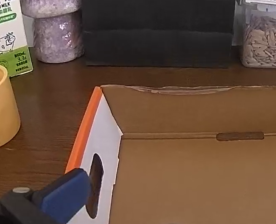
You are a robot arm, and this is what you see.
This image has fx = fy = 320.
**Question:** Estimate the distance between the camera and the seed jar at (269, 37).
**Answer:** Approximately 19 in

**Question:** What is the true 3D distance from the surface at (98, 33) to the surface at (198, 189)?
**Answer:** Approximately 13 in

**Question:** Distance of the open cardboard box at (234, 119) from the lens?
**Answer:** Approximately 14 in

